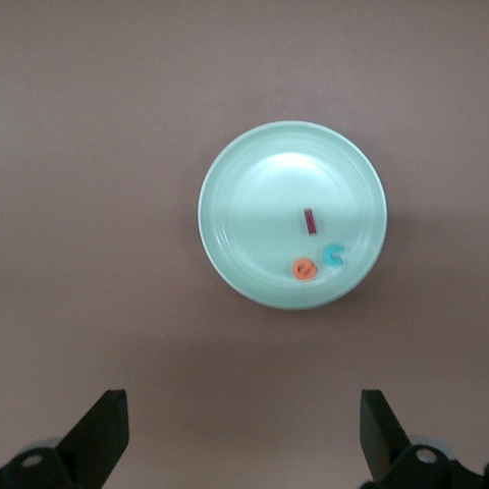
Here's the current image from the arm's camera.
**aligned with the green plate @ [247, 205] within 40 mm?**
no

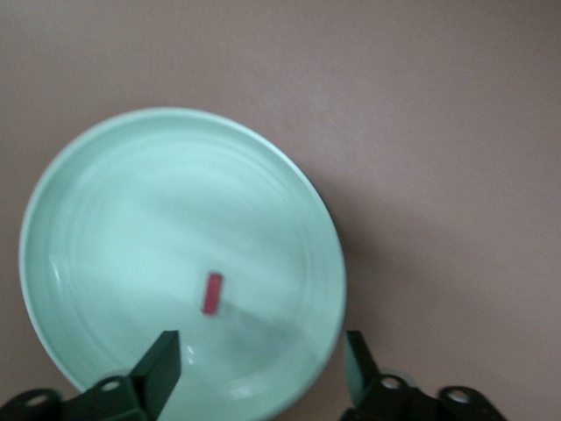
**aligned with the green plate @ [105, 175] within 50 mm?**
no

